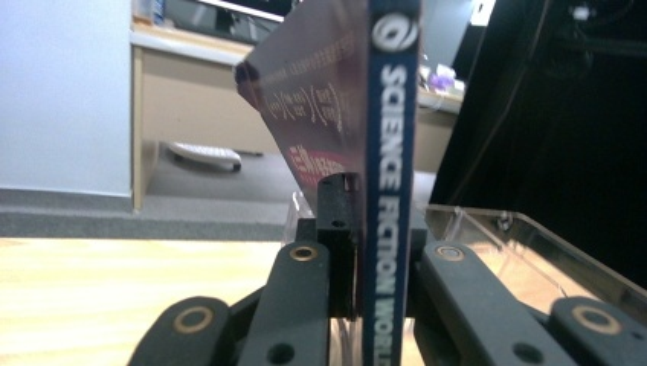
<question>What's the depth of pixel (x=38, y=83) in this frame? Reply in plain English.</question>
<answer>The estimated depth of pixel (x=38, y=83) from the camera is 42.6 inches.</answer>
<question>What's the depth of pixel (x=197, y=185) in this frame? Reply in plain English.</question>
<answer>The estimated depth of pixel (x=197, y=185) from the camera is 65.8 inches.</answer>
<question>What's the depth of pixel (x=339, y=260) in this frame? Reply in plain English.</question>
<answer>The estimated depth of pixel (x=339, y=260) from the camera is 3.2 inches.</answer>
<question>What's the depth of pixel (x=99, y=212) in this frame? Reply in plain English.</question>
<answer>The estimated depth of pixel (x=99, y=212) from the camera is 51.1 inches.</answer>
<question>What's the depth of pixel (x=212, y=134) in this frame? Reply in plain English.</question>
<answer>The estimated depth of pixel (x=212, y=134) from the camera is 53.5 inches.</answer>
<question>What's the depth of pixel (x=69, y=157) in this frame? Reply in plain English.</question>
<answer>The estimated depth of pixel (x=69, y=157) from the camera is 47.7 inches.</answer>
